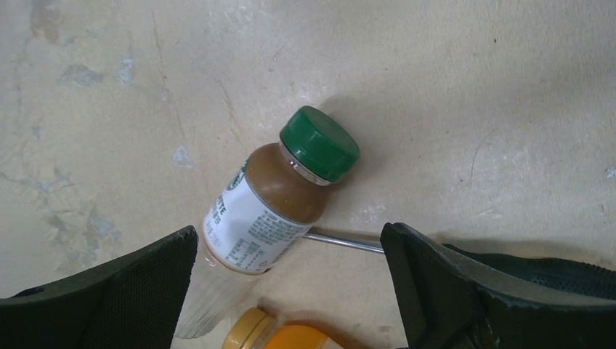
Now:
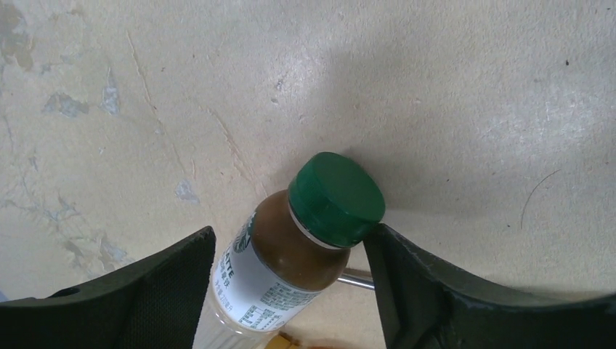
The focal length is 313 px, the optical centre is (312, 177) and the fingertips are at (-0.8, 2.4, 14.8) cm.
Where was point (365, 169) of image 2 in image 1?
[345, 129]
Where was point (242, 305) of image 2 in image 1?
[231, 239]
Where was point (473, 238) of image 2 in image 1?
[433, 193]
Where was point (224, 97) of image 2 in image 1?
[228, 67]
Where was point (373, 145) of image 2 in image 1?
[351, 109]
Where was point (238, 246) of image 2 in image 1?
[232, 185]
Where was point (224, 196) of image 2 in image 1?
[218, 161]
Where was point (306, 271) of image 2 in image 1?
[292, 200]
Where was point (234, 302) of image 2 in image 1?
[223, 238]
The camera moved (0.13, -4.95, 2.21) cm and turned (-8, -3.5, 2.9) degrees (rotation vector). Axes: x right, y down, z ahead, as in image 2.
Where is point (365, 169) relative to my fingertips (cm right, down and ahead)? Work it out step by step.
Match in image 1: (345, 129)
Lens distortion: small
With the camera's turn undone = (345, 129) rotated by (8, 3.5, -2.9) degrees = (362, 80)
Shift in y = 80 - 169 = -89 px
Pixels from centre = 80 - 177 = -97 px
Depth = (focal length × move down - pixels from centre × move ahead) / shift = (313 × (-4.95) - (-97) × 2.21) / (-89) = (-1549.35 - (-214.37)) / (-89) = -1334.98 / (-89) = 15.0 cm
Right of the camera = (x - centre x) × depth / focal length = (365 - 312) × 15.0 / 313 = 2.5 cm
Down from the camera = (y - centre y) × depth / focal length = (169 - 177) × 15.0 / 313 = -0.4 cm
From the fingertips = (right, down, depth) - fingertips = (2.5, -0.4, 15.0) - (-0.8, 2.4, 14.8) = (3.3, -2.8, 0.2) cm
Would closing now pinch that exact spot? no
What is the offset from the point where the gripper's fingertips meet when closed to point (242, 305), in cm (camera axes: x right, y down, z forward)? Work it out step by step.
Match in image 1: (231, 239)
Lens distortion: small
With the camera's turn undone = (231, 239) rotated by (8, 3.5, -2.9) degrees = (254, 197)
Shift in y = 197 - 305 = -108 px
Pixels from centre = 197 - 177 = 20 px
Depth = (focal length × move down - pixels from centre × move ahead) / shift = (313 × (-4.95) - 20 × 2.21) / (-108) = (-1549.35 - 44.2) / (-108) = -1593.55 / (-108) = 14.8 cm
Right of the camera = (x - centre x) × depth / focal length = (242 - 312) × 14.8 / 313 = -3.3 cm
Down from the camera = (y - centre y) × depth / focal length = (305 - 177) × 14.8 / 313 = 6.1 cm
From the fingertips = (right, down, depth) - fingertips = (-3.3, 6.1, 14.8) - (-0.8, 2.4, 14.8) = (-2.5, 3.7, 0.0) cm
Would closing now pinch that exact spot? no
